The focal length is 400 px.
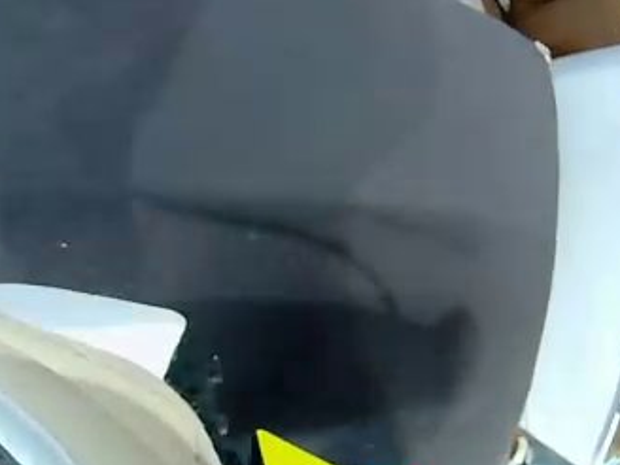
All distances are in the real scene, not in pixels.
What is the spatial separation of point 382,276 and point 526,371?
35.1cm

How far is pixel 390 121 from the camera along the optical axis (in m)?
0.425

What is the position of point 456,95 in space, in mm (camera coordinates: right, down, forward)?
(190, -172, 461)

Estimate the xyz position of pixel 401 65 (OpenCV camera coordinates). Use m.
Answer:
(0.113, -0.192, 0.429)

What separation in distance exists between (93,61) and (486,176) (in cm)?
46.7

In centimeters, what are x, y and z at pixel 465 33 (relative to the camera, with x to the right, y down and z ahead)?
(22.3, -26.9, 46.7)

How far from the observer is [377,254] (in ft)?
1.402

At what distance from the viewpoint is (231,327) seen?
0.373 metres

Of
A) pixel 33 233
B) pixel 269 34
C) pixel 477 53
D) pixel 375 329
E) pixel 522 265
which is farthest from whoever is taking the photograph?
pixel 522 265

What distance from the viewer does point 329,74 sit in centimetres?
39.6

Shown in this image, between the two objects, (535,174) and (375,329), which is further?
(535,174)

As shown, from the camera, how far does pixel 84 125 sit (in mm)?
310

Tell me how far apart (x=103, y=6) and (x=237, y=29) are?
0.134 metres

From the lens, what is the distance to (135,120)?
328 millimetres

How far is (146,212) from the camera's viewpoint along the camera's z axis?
0.337m

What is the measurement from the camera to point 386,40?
420mm

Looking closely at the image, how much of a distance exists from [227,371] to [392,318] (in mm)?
192

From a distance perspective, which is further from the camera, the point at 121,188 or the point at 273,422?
the point at 273,422

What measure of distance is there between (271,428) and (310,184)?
261mm

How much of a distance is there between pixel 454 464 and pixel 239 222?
0.490 m

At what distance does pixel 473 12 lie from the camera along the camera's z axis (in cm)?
47.4

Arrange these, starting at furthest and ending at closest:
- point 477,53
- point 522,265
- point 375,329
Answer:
1. point 522,265
2. point 477,53
3. point 375,329
